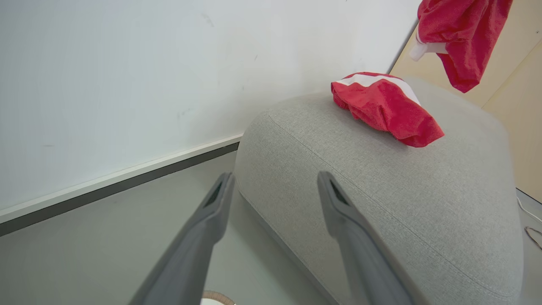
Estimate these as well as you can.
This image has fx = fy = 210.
Is the crumpled red garment's width bigger than 2.8 in?
Yes
Where along the depth axis is the crumpled red garment, counting from the camera? Use inches.
14.7
How long do you think the crumpled red garment is? Use inches.
9.0
Guess how far the rounded grey woven seat is from the lens. Use inches.
12.8
